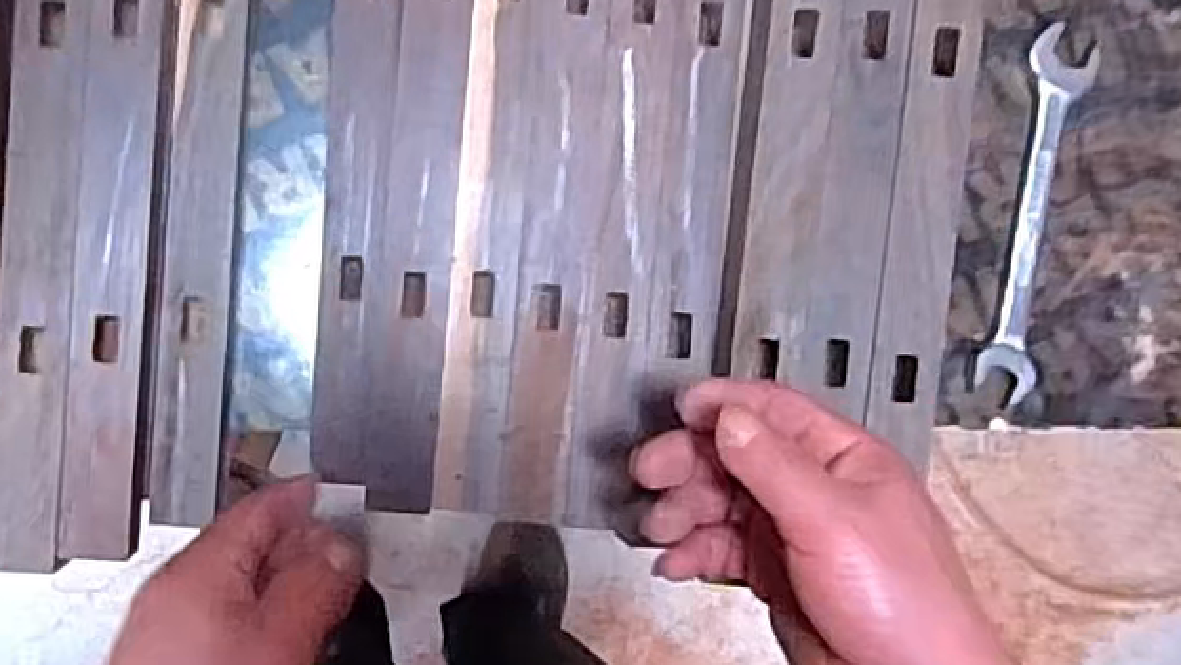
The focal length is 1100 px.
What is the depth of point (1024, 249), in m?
0.544
